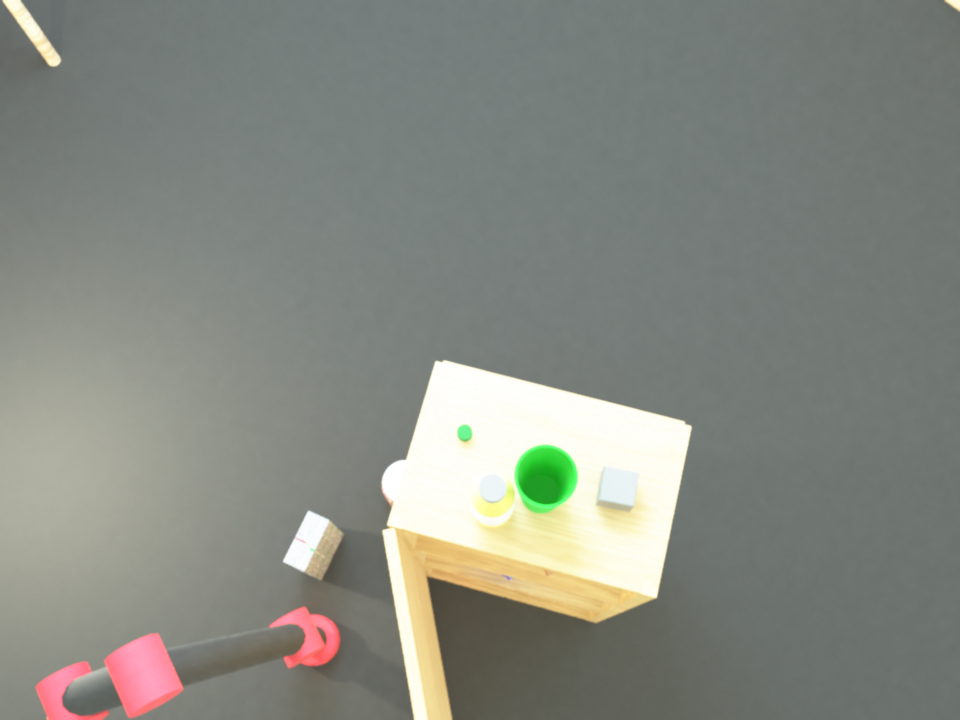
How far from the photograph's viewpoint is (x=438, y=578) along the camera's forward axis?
5.538 ft

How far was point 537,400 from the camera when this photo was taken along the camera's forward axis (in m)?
1.159

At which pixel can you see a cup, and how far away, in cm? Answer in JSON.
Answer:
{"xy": [545, 477], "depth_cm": 112.5}

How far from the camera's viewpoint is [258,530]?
1.733 metres

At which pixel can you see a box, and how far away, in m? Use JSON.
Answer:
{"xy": [314, 546], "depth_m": 1.557}

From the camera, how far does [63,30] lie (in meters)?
2.080

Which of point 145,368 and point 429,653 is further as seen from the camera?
point 145,368

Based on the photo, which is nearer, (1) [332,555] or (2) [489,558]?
(2) [489,558]

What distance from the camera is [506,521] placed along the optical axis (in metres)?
1.113

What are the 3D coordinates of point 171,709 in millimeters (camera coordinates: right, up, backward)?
(-538, -609, -1637)

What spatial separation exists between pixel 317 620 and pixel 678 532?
670 millimetres

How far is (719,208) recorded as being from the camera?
6.341ft

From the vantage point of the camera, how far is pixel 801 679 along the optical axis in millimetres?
1646

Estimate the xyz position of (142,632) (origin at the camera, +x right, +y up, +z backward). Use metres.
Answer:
(-0.603, -0.487, -1.678)

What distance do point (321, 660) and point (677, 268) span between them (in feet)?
3.311

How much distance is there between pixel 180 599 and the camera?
5.562 ft

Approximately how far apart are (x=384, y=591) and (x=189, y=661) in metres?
0.585

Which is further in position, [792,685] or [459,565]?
[792,685]

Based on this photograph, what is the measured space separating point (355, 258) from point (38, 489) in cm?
74.3
